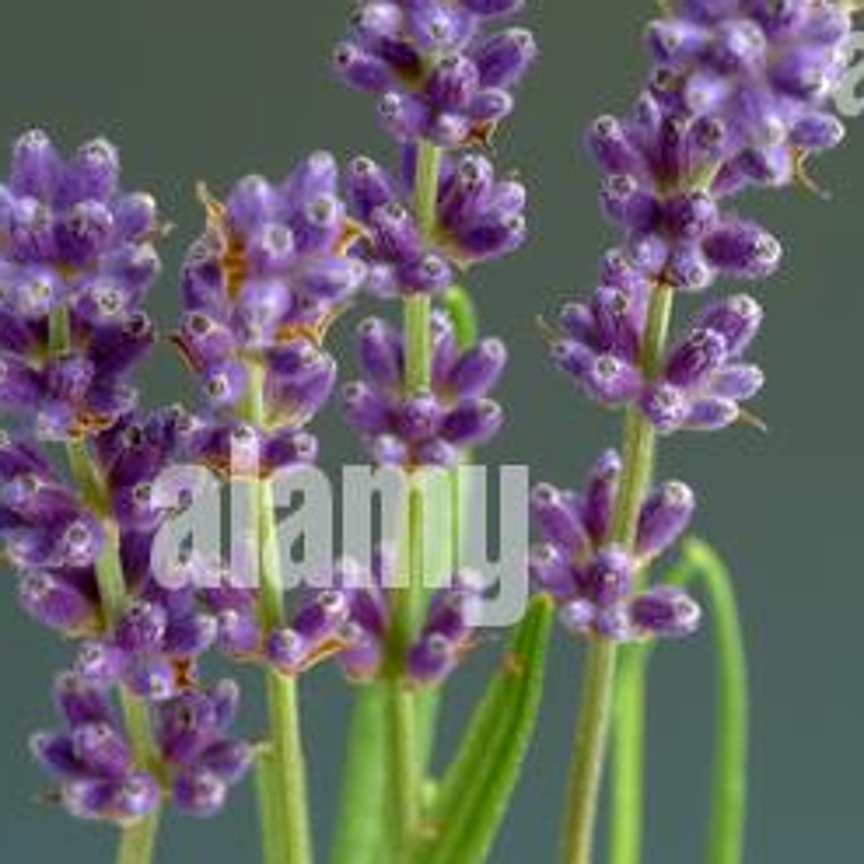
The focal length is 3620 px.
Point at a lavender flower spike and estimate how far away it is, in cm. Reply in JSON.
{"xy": [267, 316], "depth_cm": 23.8}
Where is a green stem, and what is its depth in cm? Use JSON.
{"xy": [411, 732], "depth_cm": 28.3}
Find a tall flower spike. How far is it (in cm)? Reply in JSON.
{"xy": [435, 15], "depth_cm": 24.7}
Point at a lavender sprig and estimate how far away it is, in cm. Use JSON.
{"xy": [624, 358], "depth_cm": 25.3}
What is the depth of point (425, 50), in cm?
24.8
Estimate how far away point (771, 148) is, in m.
0.24
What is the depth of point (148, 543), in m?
0.25
